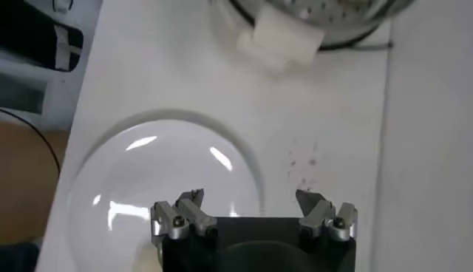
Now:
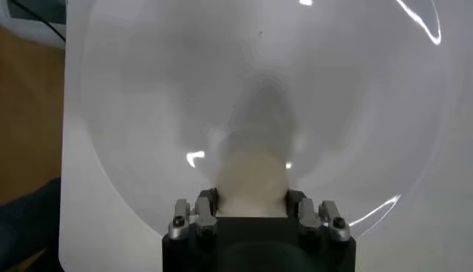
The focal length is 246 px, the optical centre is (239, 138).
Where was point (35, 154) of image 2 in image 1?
out of view
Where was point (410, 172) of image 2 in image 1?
hidden
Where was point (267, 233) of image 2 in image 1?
on the gripper
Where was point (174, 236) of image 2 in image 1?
on the gripper
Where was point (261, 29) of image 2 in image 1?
[170, 178]
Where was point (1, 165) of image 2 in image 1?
out of view
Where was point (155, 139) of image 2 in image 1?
[104, 237]
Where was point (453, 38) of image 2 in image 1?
[269, 184]
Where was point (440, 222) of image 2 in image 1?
out of view
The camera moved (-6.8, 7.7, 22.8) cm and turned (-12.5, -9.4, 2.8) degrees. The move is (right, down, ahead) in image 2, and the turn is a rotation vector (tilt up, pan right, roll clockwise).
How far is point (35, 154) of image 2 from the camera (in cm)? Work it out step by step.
Match in image 1: out of view, so can't triangulate
Depth by eye ≈ 99.2 cm
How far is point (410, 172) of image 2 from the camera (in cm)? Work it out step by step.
Match in image 1: hidden, so can't triangulate
Depth by eye ≈ 24.3 cm
